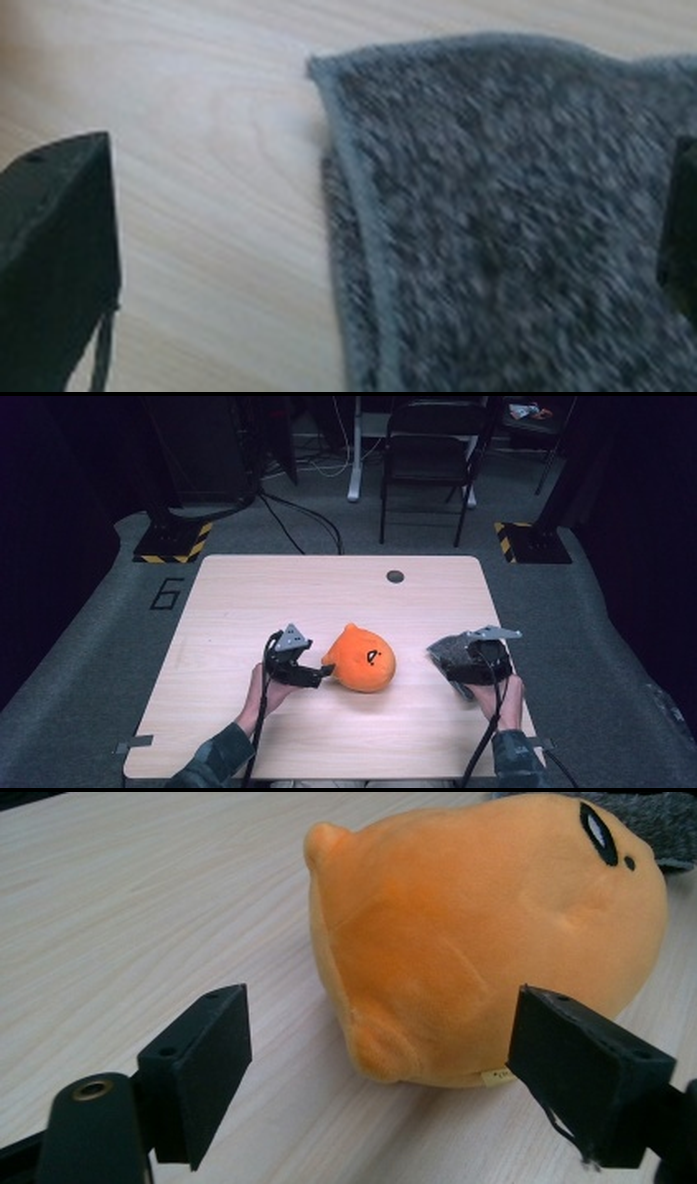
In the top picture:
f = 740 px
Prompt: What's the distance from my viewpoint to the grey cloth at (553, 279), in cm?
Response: ~17.6 centimetres

